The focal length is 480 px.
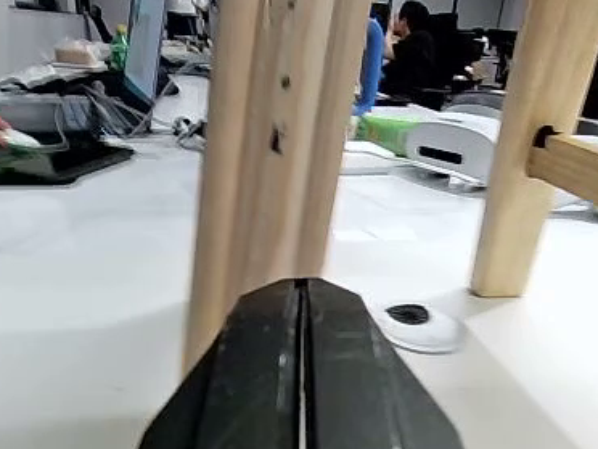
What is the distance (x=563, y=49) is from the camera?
27.2 cm

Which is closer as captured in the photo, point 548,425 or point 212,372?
point 212,372

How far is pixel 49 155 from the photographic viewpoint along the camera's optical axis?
600mm

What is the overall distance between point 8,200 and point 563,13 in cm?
47.3

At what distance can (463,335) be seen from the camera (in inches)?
11.31

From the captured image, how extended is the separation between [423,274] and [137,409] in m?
0.233

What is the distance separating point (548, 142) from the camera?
278 mm

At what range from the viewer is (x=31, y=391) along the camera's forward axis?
8.64 inches

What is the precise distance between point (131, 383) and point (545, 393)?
0.669ft

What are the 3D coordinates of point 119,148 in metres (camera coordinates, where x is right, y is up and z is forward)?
(-0.241, 0.101, 0.661)

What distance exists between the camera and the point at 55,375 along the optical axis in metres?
0.231

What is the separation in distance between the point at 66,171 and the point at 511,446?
51.4 centimetres

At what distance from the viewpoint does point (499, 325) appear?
0.994 feet

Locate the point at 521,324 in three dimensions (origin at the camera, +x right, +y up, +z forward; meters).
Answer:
(0.141, -0.064, 0.307)

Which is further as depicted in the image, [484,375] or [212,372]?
[484,375]

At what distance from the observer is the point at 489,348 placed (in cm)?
27.7

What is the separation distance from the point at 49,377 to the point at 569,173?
0.282 meters

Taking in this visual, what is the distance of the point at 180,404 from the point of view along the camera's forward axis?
6.4cm

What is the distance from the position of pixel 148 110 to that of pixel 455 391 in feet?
2.511

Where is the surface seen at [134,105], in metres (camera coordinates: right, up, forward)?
(-0.306, 0.219, 0.920)
